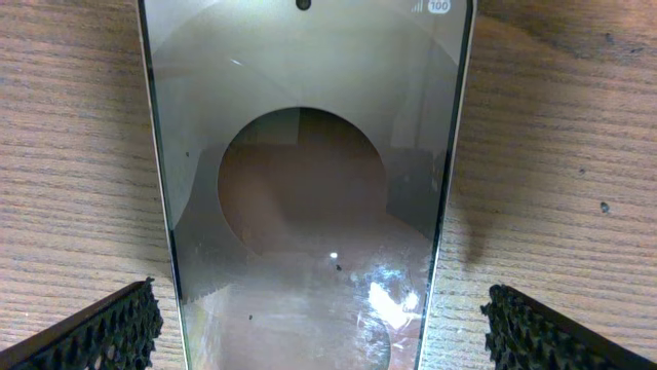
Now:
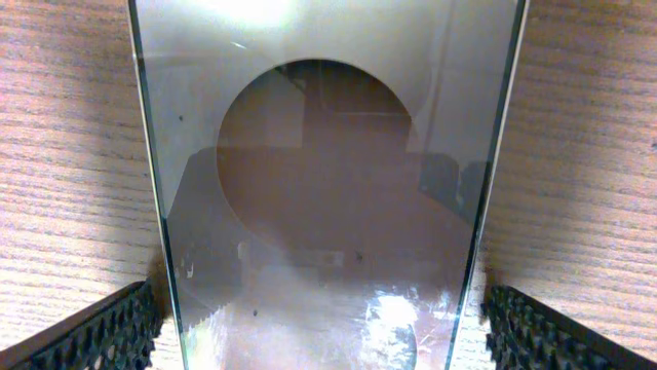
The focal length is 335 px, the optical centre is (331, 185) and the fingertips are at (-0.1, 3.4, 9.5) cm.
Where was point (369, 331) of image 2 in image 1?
[348, 331]
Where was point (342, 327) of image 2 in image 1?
[326, 327]
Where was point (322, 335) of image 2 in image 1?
[309, 335]
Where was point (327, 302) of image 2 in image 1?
[312, 307]
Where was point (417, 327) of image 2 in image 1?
[390, 326]
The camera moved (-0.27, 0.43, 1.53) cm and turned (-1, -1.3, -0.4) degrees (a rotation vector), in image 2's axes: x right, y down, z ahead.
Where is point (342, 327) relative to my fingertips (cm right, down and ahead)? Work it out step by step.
In image 1: (326, 327)
Lens distortion: small
Without the rotation = (326, 327) rotated by (1, 1.3, 0.4) degrees = (333, 320)
Disparity in x = 333 − 342 = -9 px, too small to triangulate
Estimated depth ≈ 9.5 cm
Right of the camera = (x − centre x) × depth / focal length = (342 − 331) × 9.5 / 335 = 0.3 cm
Down from the camera = (y − centre y) × depth / focal length = (327 − 185) × 9.5 / 335 = 4.0 cm
Offset = (right, down, depth) − fingertips = (0.3, 4.0, 9.5) − (-0.1, 3.4, 9.5) = (0.4, 0.6, 0.0) cm
Between the fingers? yes
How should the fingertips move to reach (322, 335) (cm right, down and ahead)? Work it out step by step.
In image 1: (309, 335)
Lens distortion: small
Without the rotation = (309, 335) rotated by (1, 1.3, 0.4) degrees = (316, 328)
Disparity in y = 328 − 335 = -7 px, too small to triangulate
Estimated depth ≈ 9.6 cm
Right of the camera = (x − centre x) × depth / focal length = (322 − 331) × 9.6 / 335 = -0.3 cm
Down from the camera = (y − centre y) × depth / focal length = (335 − 185) × 9.6 / 335 = 4.3 cm
Offset = (right, down, depth) − fingertips = (-0.3, 4.3, 9.6) − (-0.1, 3.4, 9.5) = (-0.2, 0.9, 0.1) cm
Between the fingers? yes
